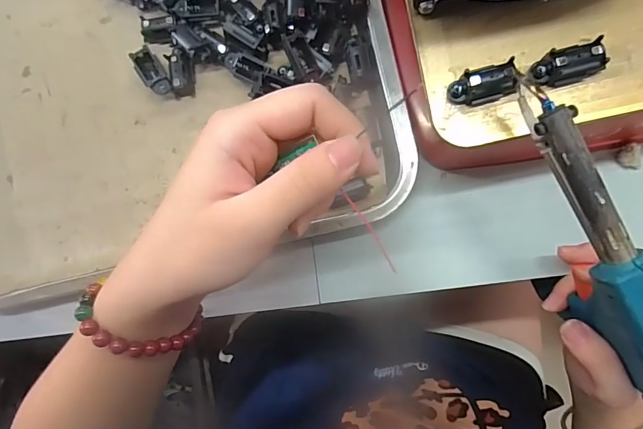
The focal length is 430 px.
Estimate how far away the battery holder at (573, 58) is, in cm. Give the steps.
Opposite edges: (528, 76), (607, 54)
Real size ≈ 4.3 cm
Size in pixels = √((607 − 528)² + (76 − 54)²) = 82 px
Distance = focal length × real size / size in pixels = 430 × 4.3 / 82 = 22.5 cm
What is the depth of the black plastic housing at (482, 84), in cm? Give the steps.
Opposite edges: (446, 95), (519, 75)
Real size ≈ 4.0 cm
Size in pixels = √((519 − 446)² + (95 − 75)²) = 76 px
Distance = focal length × real size / size in pixels = 430 × 4.0 / 76 = 22.6 cm
